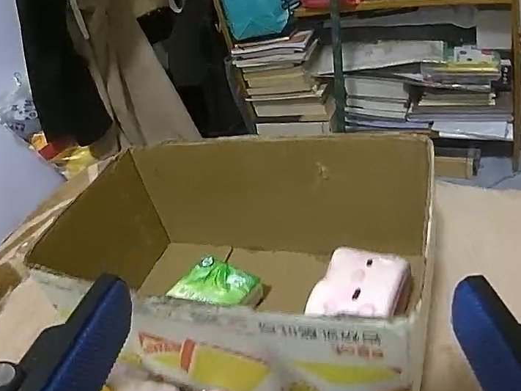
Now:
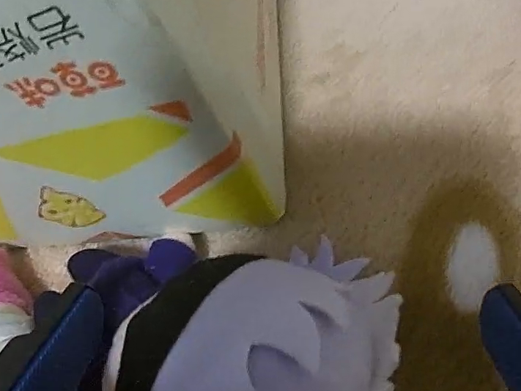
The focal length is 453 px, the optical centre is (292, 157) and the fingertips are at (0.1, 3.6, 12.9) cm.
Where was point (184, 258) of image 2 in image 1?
out of view
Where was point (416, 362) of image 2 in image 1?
out of view
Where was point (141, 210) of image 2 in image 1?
out of view
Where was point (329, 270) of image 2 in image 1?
out of view
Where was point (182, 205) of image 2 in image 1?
out of view
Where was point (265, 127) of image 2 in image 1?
[418, 374]
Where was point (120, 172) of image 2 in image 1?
[346, 384]
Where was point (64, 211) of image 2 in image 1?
out of view
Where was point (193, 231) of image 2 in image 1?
out of view
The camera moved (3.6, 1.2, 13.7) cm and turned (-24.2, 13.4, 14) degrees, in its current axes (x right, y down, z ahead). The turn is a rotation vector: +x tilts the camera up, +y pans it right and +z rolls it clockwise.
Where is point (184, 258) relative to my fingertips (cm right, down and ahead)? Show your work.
In image 1: out of view, so can't triangulate
Depth ~ 13.4 cm
Right of the camera ~ -3.3 cm
Down from the camera ~ 3.1 cm
From the fingertips = (right, down, depth) - fingertips = (-3.3, 3.1, 13.4) - (0.1, 3.6, 12.9) = (-3.4, -0.5, 0.5) cm
Between the fingers? maybe
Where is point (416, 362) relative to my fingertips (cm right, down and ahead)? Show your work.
In image 1: out of view, so can't triangulate
Depth ~ 12.0 cm
Right of the camera ~ 3.7 cm
Down from the camera ~ 6.0 cm
From the fingertips = (right, down, depth) - fingertips = (3.7, 6.0, 12.0) - (0.1, 3.6, 12.9) = (3.6, 2.4, -0.9) cm
Between the fingers? no
